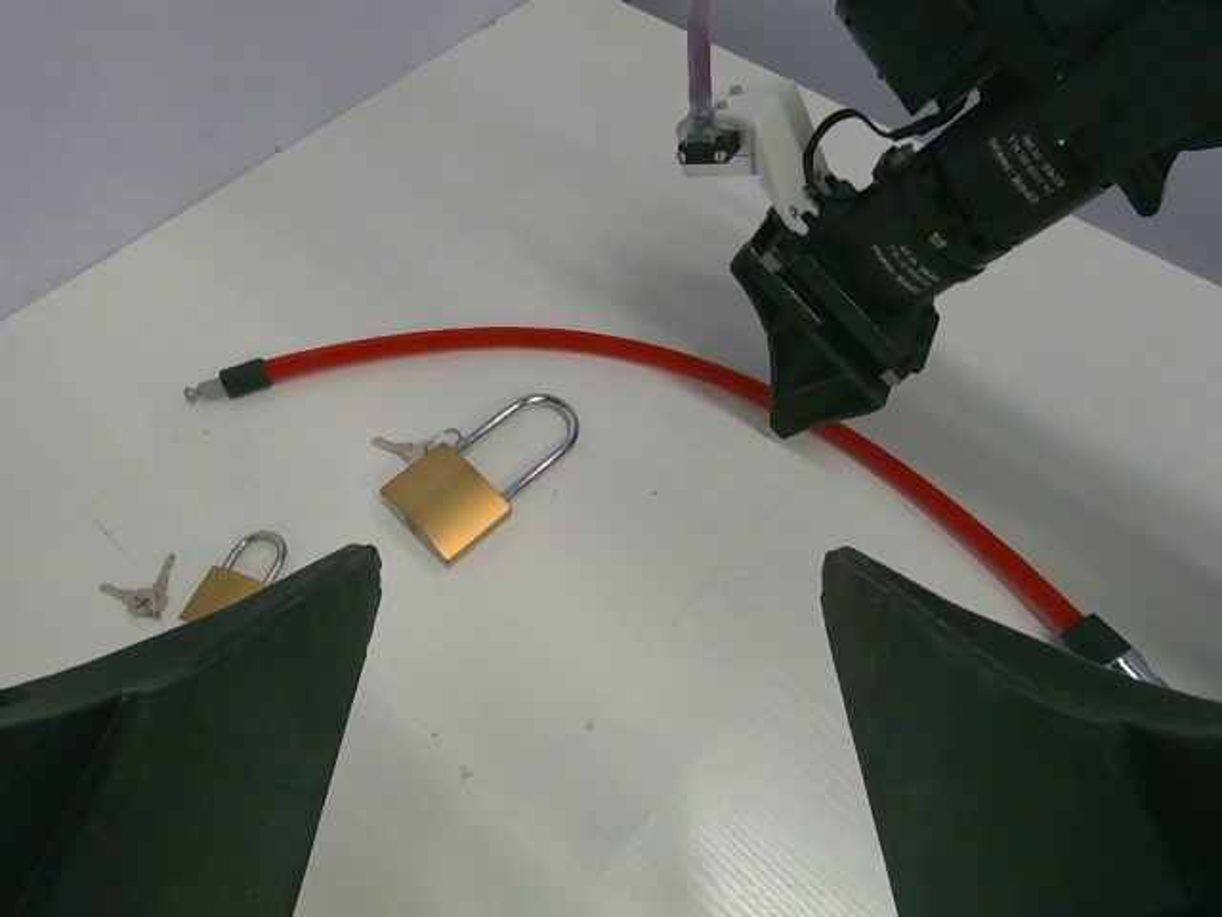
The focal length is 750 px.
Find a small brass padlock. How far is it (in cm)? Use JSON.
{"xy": [443, 497], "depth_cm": 39.3}
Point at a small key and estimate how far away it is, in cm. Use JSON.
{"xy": [146, 602], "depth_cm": 38.1}
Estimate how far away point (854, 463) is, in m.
0.42
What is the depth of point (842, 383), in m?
0.36
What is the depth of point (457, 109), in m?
0.58
